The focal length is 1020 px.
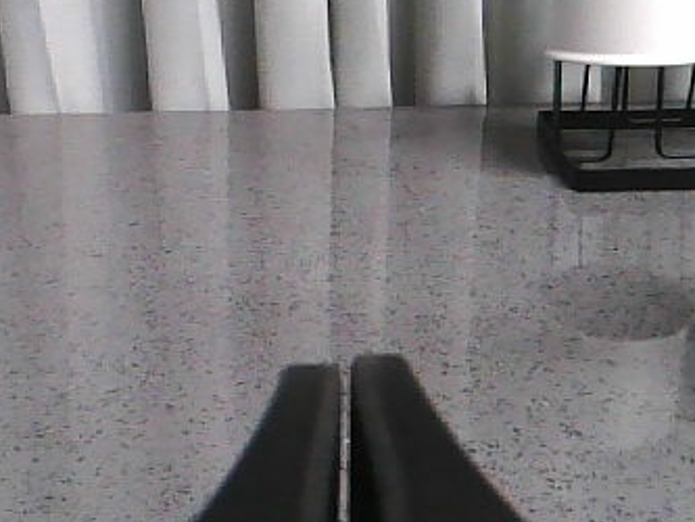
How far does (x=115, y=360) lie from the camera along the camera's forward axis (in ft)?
1.35

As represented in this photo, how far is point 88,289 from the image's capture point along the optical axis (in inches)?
18.76

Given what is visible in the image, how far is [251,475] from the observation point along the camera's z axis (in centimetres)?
9.0

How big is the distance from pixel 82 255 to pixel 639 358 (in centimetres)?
27.3

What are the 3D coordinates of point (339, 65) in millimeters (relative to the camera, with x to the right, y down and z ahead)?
(-7, -150, 779)

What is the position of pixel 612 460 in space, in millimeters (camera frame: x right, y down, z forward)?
(87, 65, 340)

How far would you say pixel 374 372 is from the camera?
11.1 cm

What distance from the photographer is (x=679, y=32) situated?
533 mm

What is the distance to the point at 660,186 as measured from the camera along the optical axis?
0.58 metres

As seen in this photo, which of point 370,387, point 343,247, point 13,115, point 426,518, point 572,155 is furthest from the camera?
point 13,115

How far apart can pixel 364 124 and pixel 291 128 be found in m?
0.05

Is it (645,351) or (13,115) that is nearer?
(645,351)

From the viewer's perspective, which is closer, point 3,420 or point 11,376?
point 3,420

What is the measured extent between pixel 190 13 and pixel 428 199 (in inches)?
11.00

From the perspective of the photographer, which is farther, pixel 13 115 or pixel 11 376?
pixel 13 115

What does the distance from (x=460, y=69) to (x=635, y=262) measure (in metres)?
0.33

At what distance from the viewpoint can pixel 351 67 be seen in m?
0.78

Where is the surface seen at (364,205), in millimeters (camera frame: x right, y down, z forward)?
(9, -31, 572)

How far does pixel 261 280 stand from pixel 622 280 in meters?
0.17

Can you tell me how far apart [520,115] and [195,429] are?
1.473 ft

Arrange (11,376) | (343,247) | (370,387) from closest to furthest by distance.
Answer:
(370,387), (11,376), (343,247)

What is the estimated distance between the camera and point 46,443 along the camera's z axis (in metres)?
0.36

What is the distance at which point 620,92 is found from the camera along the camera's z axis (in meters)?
0.69
